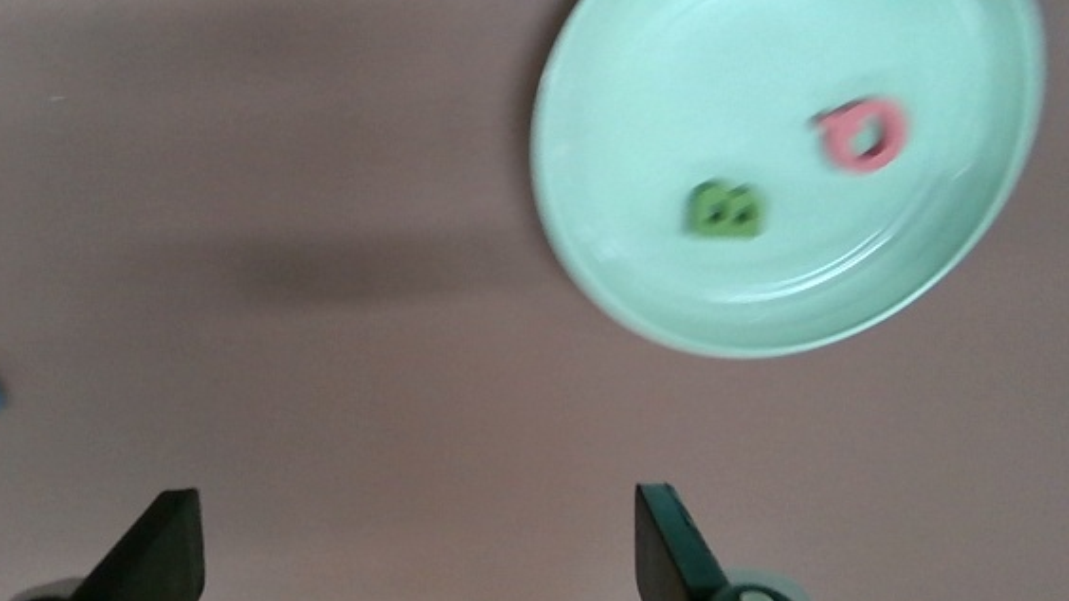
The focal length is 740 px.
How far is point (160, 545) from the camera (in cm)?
12.7
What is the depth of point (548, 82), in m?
0.283
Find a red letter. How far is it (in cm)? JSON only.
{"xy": [857, 135], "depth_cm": 30.9}
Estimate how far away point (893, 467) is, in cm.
37.9
